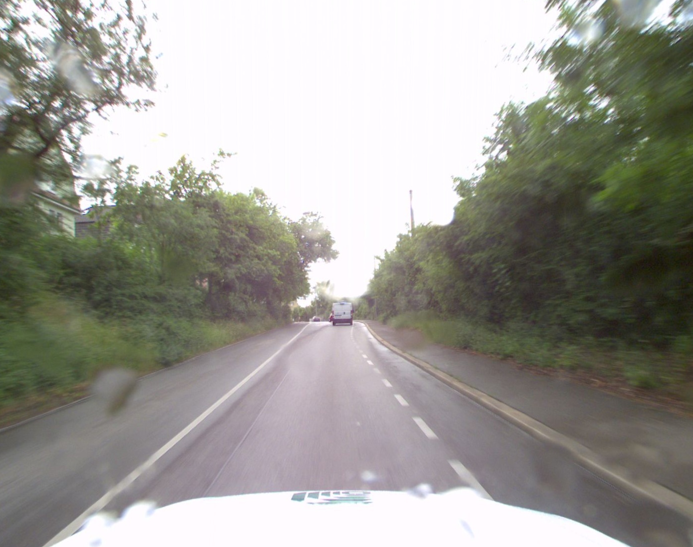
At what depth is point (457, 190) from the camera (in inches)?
505

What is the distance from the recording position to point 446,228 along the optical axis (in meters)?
15.0

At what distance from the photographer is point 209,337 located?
24.0 metres

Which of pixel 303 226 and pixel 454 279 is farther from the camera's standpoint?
pixel 303 226

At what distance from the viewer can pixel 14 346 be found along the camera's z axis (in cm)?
931

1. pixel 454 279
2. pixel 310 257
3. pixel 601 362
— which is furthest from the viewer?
pixel 310 257

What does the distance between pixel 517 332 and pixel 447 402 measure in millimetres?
5650

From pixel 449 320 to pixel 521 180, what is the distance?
37.9 ft

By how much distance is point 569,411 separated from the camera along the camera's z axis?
20.8 feet

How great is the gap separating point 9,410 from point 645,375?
10180 millimetres

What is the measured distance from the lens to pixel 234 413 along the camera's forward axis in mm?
7170

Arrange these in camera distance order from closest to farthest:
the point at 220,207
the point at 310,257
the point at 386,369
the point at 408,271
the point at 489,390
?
the point at 489,390 < the point at 386,369 < the point at 408,271 < the point at 220,207 < the point at 310,257

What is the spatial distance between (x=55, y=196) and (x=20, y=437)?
7.14 metres

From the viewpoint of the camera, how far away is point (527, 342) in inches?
469

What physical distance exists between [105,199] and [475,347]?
14.3 m

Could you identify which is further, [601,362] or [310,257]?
[310,257]

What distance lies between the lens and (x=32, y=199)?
11110 millimetres

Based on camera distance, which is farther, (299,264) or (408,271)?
(299,264)

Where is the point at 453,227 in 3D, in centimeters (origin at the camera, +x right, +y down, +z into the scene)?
(327, -137, 1531)

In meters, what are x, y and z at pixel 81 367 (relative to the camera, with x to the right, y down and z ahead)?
(-6.03, 2.10, 10.64)

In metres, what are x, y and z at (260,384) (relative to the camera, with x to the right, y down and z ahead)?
(-1.83, 2.33, 10.07)

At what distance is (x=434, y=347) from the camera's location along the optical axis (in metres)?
16.8

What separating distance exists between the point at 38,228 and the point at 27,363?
311cm
